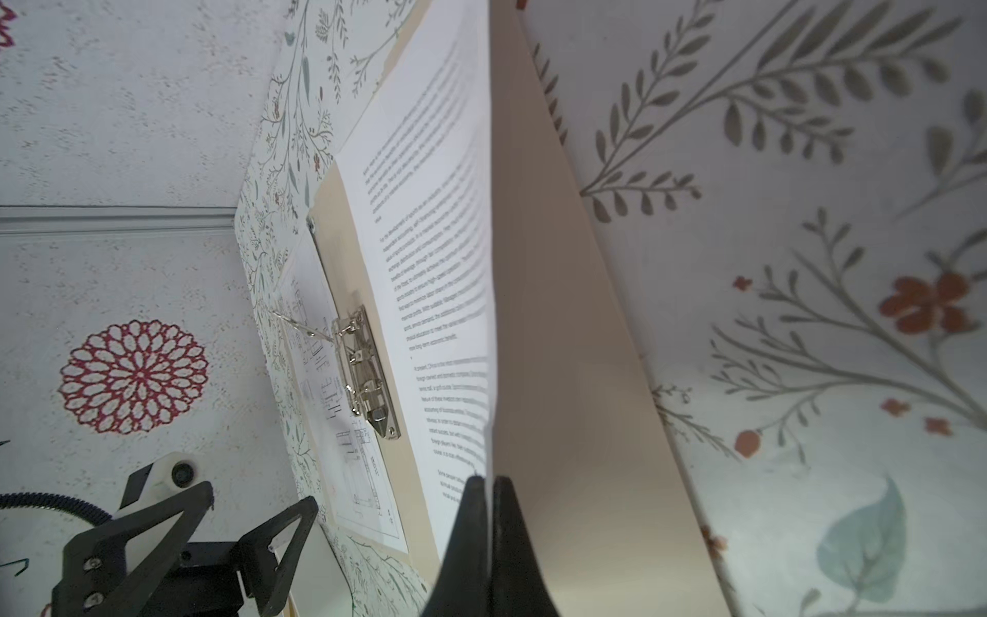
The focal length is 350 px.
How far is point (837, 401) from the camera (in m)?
0.086
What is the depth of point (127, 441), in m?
0.540
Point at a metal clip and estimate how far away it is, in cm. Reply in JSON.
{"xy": [361, 369], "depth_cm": 27.8}
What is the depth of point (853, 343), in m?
0.083
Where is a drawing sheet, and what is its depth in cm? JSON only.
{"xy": [347, 448], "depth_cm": 36.3}
